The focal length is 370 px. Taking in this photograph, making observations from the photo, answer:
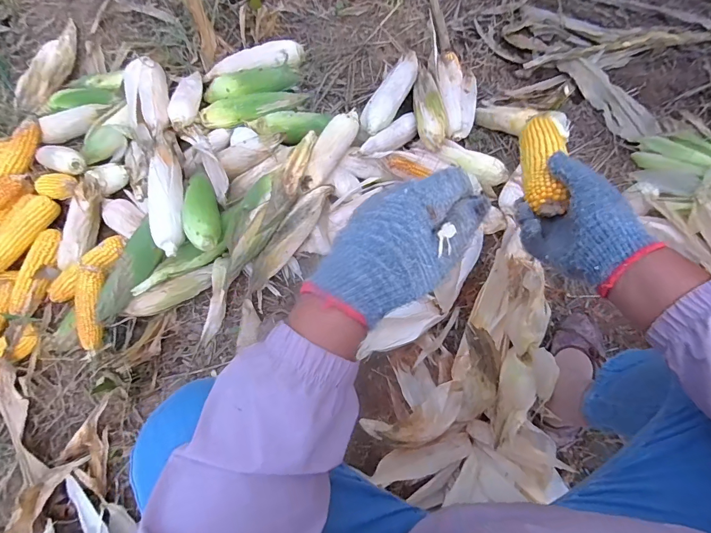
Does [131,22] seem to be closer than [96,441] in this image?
No

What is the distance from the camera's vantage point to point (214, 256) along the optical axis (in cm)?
80.1

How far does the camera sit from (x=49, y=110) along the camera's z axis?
1.034 metres

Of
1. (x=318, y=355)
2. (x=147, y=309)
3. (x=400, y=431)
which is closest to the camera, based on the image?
(x=318, y=355)

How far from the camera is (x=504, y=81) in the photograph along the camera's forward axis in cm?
97.9

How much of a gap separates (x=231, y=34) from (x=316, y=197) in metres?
0.612

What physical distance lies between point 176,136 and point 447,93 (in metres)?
0.658

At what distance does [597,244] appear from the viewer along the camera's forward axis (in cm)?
35.5

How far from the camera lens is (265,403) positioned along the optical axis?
0.229 metres

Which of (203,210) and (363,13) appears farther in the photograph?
(363,13)

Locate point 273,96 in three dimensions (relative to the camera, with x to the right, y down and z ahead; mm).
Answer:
(-205, -423, 927)

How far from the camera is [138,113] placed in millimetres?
893

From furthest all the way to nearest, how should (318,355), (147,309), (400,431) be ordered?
(147,309), (400,431), (318,355)

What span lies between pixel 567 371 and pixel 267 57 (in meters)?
0.986

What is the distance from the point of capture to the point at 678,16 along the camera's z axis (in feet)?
3.347

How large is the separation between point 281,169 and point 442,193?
1.804 ft

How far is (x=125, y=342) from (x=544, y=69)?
1.225 meters

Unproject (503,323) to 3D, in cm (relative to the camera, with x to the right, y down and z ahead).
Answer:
(28.5, 11.0, 71.7)

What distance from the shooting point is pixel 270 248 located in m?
0.776

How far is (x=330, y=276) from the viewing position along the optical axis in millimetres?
252

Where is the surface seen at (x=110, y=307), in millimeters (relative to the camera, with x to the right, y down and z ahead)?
(-505, 84, 769)

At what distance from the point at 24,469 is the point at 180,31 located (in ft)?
3.642

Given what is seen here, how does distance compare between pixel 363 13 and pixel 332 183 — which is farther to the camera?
pixel 363 13
